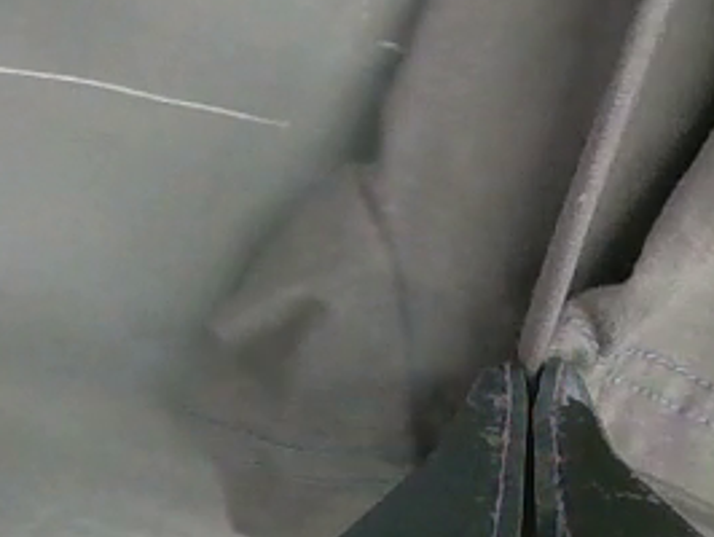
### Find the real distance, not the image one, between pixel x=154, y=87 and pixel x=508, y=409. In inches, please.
They're about 3.3 in apart.

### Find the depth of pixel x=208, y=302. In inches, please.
Pixel x=208, y=302 sits about 7.0 in away.

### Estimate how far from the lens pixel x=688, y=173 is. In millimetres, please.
Close to 169 mm.

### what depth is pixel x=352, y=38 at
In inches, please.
The depth is 6.9 in.

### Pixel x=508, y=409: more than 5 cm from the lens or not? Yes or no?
yes

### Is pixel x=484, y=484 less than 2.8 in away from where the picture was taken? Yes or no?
no

